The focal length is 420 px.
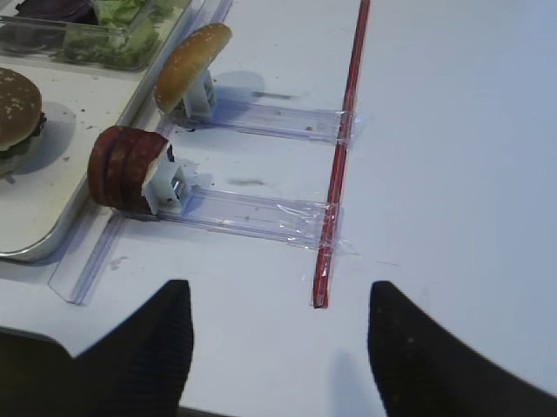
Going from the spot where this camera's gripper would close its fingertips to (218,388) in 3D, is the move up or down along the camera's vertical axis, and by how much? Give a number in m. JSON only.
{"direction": "down", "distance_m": 0.088}

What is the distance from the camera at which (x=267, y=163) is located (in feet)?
1.228

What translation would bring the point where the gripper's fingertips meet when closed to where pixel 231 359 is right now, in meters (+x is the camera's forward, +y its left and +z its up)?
(0.157, 0.032, -0.073)

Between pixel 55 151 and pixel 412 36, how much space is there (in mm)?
389

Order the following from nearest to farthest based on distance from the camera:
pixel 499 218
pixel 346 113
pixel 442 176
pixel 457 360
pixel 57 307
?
pixel 457 360, pixel 57 307, pixel 499 218, pixel 442 176, pixel 346 113

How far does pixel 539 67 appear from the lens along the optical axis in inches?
17.55

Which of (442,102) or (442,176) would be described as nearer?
(442,176)

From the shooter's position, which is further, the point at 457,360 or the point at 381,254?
the point at 381,254

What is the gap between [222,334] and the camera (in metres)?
0.286

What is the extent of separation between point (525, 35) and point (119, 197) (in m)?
0.463

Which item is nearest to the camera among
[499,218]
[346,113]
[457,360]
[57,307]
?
[457,360]

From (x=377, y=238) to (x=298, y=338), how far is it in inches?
3.87

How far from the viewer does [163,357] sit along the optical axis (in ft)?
0.315

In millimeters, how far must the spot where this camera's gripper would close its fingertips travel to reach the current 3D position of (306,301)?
185

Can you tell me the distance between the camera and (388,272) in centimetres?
31.1

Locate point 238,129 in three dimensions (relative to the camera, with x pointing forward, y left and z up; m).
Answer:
(0.400, 0.039, 0.063)

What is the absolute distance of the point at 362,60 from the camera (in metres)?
0.457

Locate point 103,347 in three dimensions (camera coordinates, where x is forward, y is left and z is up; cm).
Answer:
(8.4, 3.5, -3.0)

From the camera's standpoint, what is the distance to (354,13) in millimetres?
510

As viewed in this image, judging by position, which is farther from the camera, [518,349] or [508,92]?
[508,92]

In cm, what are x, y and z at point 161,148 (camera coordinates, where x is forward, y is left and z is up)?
(31.5, 8.8, 3.4)

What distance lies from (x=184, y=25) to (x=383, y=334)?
0.468 metres

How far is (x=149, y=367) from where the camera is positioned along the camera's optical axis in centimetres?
8.8

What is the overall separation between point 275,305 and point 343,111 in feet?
0.673

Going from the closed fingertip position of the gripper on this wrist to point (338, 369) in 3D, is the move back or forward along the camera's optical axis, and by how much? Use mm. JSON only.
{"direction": "forward", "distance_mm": 152}

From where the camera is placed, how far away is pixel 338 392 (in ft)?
0.865

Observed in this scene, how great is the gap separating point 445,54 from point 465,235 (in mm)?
230
